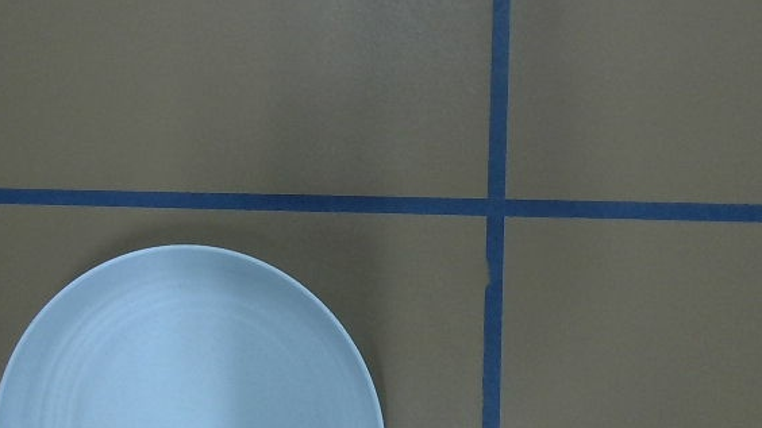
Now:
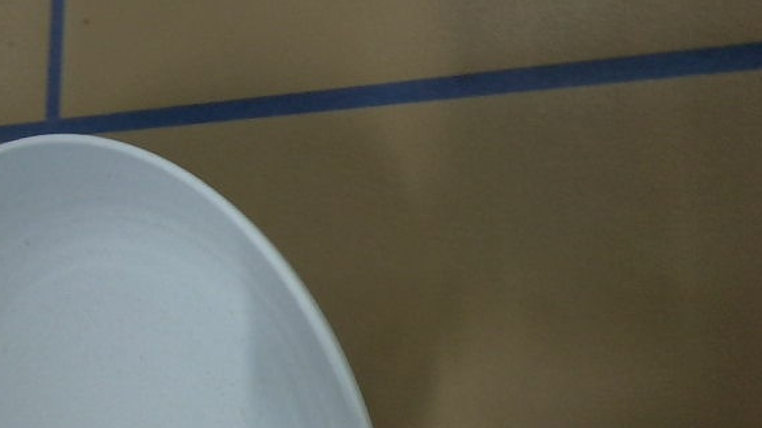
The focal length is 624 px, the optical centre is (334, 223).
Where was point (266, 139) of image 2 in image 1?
[46, 223]
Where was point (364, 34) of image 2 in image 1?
[121, 154]
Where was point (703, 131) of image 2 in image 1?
[326, 247]
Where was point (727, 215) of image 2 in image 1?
[334, 301]
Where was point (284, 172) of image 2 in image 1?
[58, 249]
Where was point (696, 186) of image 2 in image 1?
[319, 282]
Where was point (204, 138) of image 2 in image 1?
out of view
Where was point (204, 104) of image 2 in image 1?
out of view
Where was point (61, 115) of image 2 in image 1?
out of view
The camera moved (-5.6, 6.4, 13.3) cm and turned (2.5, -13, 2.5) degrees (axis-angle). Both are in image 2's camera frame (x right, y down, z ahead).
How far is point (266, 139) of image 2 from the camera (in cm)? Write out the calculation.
Match in image 1: (46, 223)
Lens distortion: small
Without the rotation = (46, 223) rotated by (-2.5, 13, -2.5) degrees = (204, 258)
Parallax in y = 258 − 139 = 119 px
Pixels from centre = 258 − 223 = 35 px
Depth = (focal length × move down − pixels from centre × move ahead) ÷ parallax = (624 × 6.4 − 35 × 13.3) ÷ 119 = (3993.6 − 465.5) ÷ 119 = 3528.1 ÷ 119 = 29.6 cm
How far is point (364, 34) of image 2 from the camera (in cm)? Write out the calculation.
Match in image 1: (121, 154)
Lens distortion: small
Without the rotation = (121, 154) rotated by (-2.5, 13, -2.5) degrees = (269, 190)
Parallax in y = 190 − 34 = 156 px
Pixels from centre = 190 − 223 = -33 px
Depth = (focal length × move down − pixels from centre × move ahead) ÷ parallax = (624 × 6.4 − (-33) × 13.3) ÷ 156 = (3993.6 − (-438.9)) ÷ 156 = 4432.5 ÷ 156 = 28.4 cm
